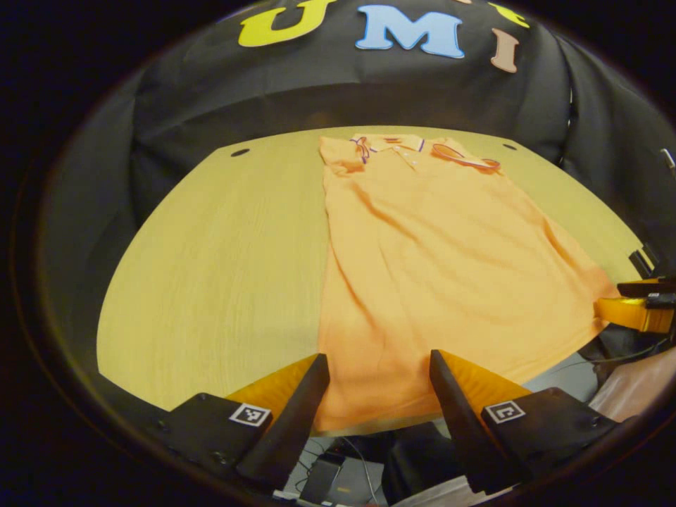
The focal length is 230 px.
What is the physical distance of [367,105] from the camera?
23.21 inches

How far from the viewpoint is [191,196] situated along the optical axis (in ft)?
1.295

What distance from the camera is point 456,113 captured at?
0.591 meters

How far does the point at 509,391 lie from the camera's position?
0.063 meters

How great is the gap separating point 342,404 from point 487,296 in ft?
0.530

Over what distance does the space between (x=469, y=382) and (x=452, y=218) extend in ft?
0.731

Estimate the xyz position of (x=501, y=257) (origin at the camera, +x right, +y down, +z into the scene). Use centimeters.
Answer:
(17.5, 0.4, 19.6)

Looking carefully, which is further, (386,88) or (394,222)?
(386,88)

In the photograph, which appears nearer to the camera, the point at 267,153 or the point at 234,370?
the point at 234,370

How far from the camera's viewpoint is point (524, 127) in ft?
1.787

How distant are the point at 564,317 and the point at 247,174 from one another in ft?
1.894

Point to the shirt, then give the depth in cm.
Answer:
(420, 282), 19.2 cm

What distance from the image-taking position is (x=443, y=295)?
6.99 inches

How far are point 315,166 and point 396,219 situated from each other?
0.801 ft

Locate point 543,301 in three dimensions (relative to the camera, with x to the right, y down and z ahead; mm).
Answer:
(199, 55, 148)

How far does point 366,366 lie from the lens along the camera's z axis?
14.6 centimetres

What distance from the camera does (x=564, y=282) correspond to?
0.503 ft

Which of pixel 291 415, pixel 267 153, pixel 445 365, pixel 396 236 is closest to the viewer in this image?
pixel 291 415

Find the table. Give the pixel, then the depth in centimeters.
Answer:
[222,282], 22.2 centimeters
